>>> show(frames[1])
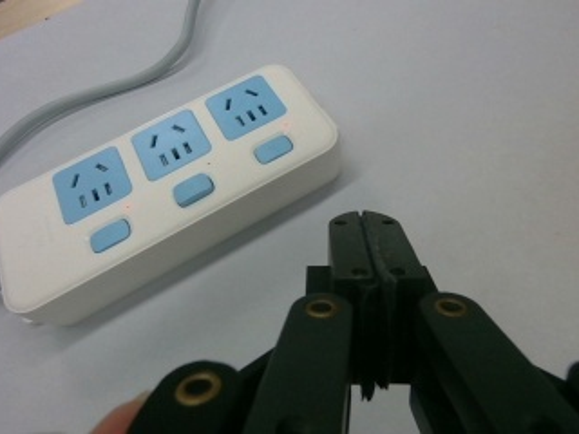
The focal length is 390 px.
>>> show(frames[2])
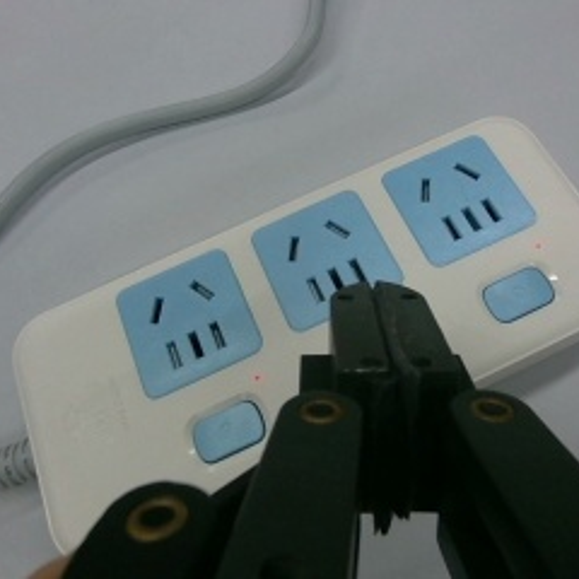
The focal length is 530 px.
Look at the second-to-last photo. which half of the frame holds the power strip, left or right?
left
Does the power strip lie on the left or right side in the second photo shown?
left
